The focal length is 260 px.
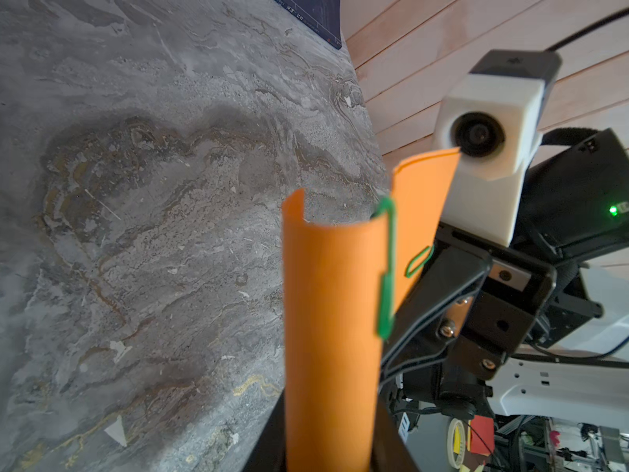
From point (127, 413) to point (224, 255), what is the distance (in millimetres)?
124

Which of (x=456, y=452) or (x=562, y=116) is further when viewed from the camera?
(x=456, y=452)

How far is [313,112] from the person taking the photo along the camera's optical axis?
1.276ft

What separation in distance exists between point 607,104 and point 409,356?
0.557 metres

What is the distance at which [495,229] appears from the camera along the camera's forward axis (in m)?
0.129

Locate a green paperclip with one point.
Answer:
(385, 282)

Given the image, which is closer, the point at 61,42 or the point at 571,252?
the point at 571,252

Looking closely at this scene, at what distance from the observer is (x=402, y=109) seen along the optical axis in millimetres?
553

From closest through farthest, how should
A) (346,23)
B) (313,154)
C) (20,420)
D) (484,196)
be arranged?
(484,196) → (20,420) → (313,154) → (346,23)

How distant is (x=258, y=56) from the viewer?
0.324 meters

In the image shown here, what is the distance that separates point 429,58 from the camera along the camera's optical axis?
497 mm

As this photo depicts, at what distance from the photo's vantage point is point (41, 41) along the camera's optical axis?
182mm

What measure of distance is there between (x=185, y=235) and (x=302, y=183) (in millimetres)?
163

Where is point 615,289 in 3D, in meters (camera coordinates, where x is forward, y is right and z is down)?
(0.218, 0.266, 0.044)

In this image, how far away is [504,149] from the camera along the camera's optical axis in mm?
96

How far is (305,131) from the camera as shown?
36.9 cm

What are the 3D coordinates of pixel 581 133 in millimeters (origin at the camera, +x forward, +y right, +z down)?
(137, 146, -52)

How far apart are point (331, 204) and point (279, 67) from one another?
0.589 feet

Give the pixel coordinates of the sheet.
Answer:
(330, 326)
